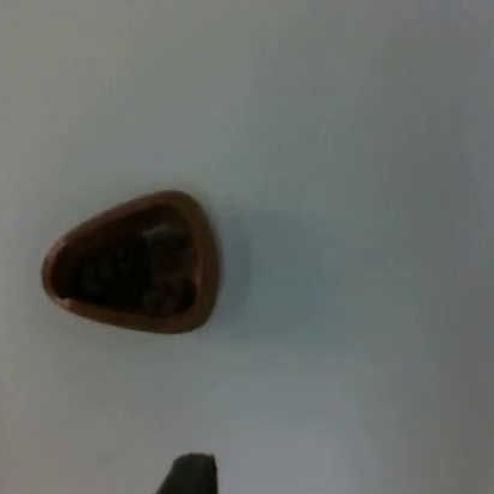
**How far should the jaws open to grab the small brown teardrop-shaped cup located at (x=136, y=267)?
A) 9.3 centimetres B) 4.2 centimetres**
A

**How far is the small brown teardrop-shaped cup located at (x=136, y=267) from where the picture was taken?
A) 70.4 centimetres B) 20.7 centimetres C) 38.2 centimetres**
C

